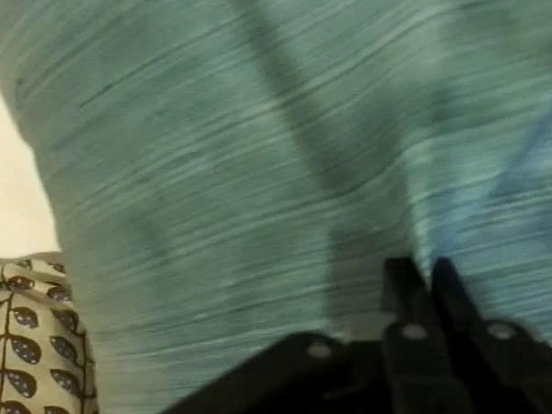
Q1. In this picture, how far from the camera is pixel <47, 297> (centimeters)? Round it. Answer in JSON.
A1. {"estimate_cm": 39}

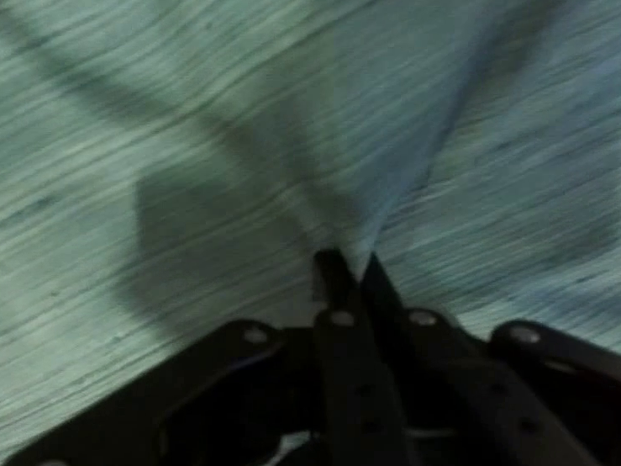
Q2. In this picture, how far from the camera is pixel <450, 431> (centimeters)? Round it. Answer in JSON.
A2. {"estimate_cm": 10}

